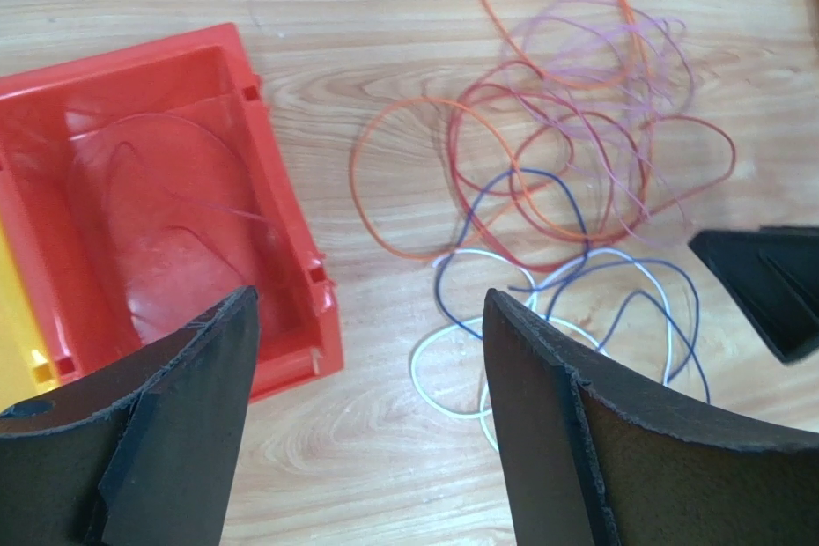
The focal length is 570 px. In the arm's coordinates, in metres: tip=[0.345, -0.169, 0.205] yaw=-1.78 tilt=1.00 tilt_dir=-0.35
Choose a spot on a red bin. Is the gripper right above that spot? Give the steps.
Red bin: pixel (145, 190)
Where the gripper would land: (316, 302)
Error right in the picture ≈ -0.089 m
Error up in the picture ≈ 0.060 m
Picture right, in the arm's axes = (cos(yaw), sin(yaw)) = (cos(-1.78), sin(-1.78)) = (-0.208, -0.978)
Picture up, in the arm's axes = (-sin(yaw), cos(yaw)) = (0.978, -0.208)
Move = error right × picture right + error up × picture up = -0.089 × (-0.208, -0.978) + 0.060 × (0.978, -0.208) = (0.077, 0.075) m
Target = tip + move = (0.345, -0.169) + (0.077, 0.075) = (0.422, -0.094) m
Length of the move = √(0.077² + 0.075²) = 0.107 m
Lined up (within 0.02 m)? 0.107 ≥ 0.02, so no
